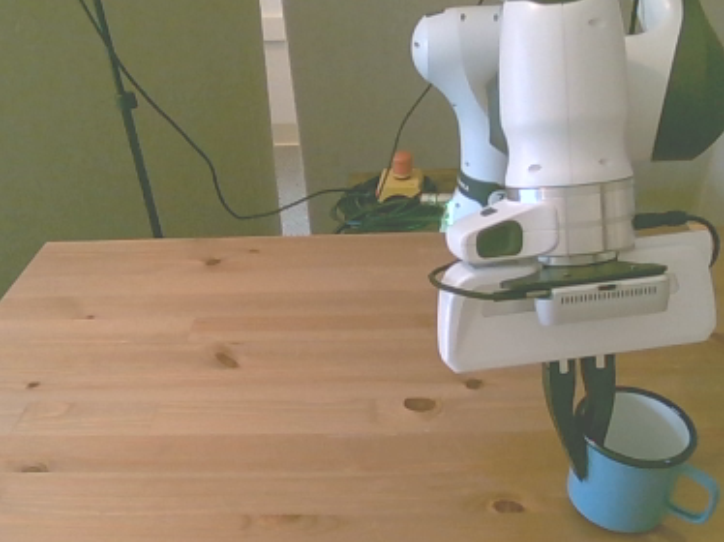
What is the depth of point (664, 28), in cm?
56.7
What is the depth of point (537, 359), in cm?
53.6
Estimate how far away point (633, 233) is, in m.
0.51
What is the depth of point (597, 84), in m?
0.47
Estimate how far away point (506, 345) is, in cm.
53.1
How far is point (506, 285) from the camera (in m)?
0.52
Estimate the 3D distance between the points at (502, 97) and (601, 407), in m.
0.23
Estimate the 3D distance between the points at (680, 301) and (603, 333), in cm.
5.9
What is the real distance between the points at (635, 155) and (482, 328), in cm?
18.3
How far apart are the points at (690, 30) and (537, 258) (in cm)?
21.7
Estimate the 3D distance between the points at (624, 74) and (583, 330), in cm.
17.3
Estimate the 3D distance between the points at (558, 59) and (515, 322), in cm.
17.6
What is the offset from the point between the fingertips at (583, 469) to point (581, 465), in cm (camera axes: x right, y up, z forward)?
-0.5, 0.6, -1.3
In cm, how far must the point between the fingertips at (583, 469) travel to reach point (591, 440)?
3.0
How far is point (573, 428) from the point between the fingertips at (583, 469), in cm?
4.2
